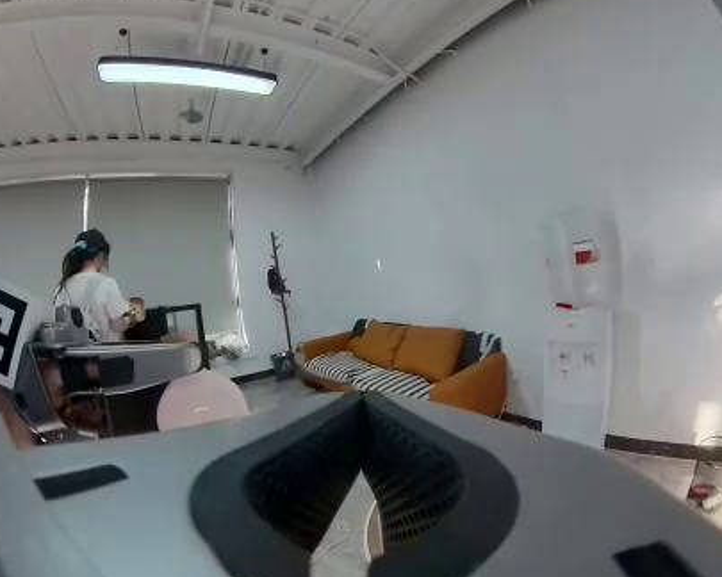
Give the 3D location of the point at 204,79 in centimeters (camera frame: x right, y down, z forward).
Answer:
(-101.1, -130.5, 127.6)

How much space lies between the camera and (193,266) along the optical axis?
111.16 inches

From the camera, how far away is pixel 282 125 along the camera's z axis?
262.3 cm

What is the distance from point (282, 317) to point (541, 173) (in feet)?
9.79

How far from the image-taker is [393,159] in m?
2.19

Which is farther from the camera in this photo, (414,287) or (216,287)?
(216,287)

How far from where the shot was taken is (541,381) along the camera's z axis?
142.7 cm

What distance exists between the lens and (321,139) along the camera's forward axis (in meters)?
2.83

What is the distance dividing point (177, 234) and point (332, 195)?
1.87 meters

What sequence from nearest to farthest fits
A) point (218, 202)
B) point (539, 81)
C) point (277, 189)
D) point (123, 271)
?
point (539, 81) < point (123, 271) < point (218, 202) < point (277, 189)

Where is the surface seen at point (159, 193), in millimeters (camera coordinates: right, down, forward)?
(-2351, -1065, 2592)

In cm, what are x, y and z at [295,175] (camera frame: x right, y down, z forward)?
(-89.2, -150.5, 335.5)

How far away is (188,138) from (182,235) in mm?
1134

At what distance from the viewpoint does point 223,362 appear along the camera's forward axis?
2.90m

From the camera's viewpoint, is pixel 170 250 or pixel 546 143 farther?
pixel 170 250

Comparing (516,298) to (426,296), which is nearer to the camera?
(516,298)

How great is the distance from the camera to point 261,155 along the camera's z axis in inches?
120.04

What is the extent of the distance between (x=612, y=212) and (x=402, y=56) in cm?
182.0

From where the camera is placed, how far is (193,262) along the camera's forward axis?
2823 mm

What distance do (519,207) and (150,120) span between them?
10.864 ft

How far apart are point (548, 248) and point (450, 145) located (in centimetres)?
105.6

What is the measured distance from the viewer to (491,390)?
4.951 ft

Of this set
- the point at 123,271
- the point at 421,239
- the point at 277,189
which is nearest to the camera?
the point at 421,239
